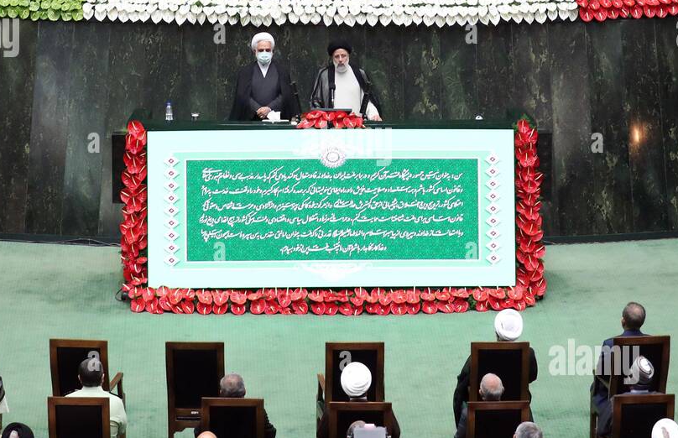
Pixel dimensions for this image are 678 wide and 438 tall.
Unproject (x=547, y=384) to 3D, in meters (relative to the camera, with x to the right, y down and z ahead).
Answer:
(1.46, 1.16, 11.08)

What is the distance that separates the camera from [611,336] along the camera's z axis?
1211 cm

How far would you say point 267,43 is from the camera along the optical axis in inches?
542

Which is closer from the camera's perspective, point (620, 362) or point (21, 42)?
point (620, 362)

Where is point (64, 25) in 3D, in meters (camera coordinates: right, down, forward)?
(-2.51, -1.77, 14.46)

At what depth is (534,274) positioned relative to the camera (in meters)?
12.8

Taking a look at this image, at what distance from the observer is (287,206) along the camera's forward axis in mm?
12605

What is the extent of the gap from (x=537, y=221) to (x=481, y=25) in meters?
2.69

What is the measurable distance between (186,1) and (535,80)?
3.30 metres

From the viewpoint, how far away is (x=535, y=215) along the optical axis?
12.6m

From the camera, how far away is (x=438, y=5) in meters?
14.6

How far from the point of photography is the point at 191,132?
12540mm

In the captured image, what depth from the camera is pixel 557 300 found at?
13002mm

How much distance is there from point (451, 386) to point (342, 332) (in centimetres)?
152

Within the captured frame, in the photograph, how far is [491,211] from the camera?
41.4 ft

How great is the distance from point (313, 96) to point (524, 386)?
486cm

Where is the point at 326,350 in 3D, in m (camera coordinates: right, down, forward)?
(-0.07, 0.78, 9.40)

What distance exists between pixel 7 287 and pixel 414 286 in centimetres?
344

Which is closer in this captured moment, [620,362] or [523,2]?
[620,362]

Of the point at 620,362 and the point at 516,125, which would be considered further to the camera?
the point at 516,125

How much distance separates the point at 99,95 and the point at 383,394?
5864 millimetres
